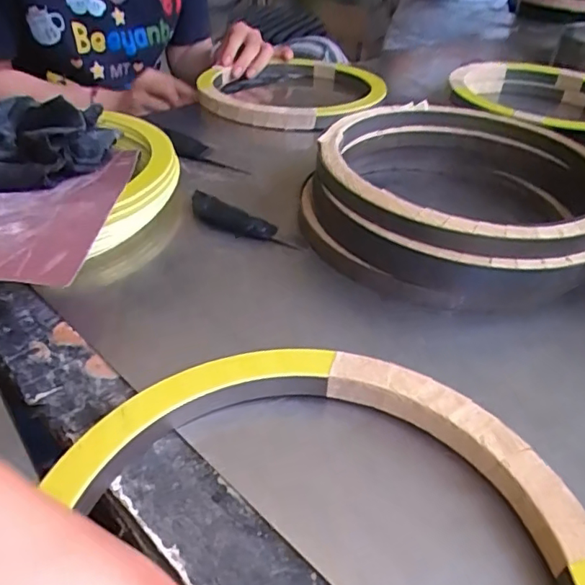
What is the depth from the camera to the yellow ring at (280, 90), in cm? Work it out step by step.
Opposite edges: (198, 99), (387, 90)
True span across the view ≈ 22.6 cm
Span in the image = √((387 - 198)² + (99 - 90)²) = 189 px
Focal length ≈ 530 px
Distance = focal length × true span / span in the image = 530 × 22.6 / 189 = 63.4 cm
